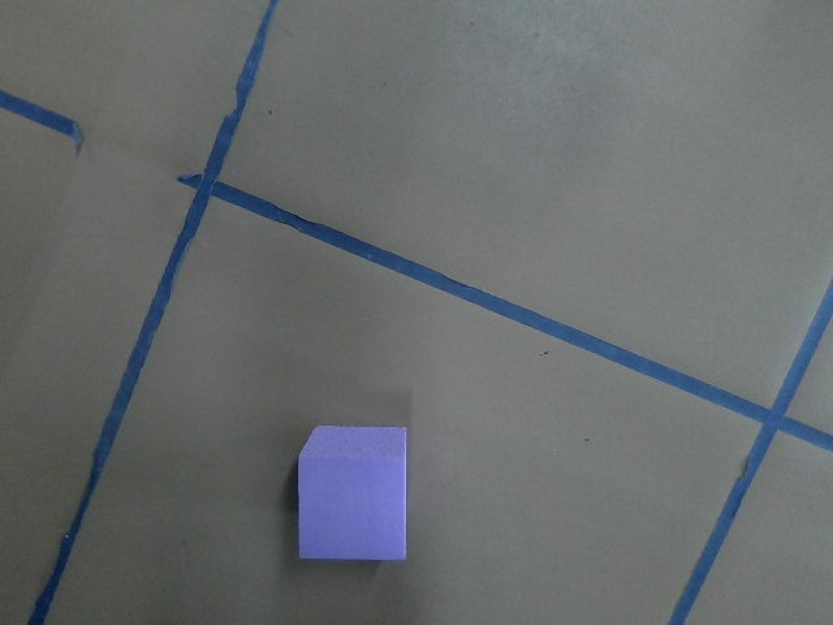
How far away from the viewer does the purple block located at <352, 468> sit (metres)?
It's about 0.34 metres away.

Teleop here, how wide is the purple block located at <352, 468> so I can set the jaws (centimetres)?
Approximately 6 centimetres.

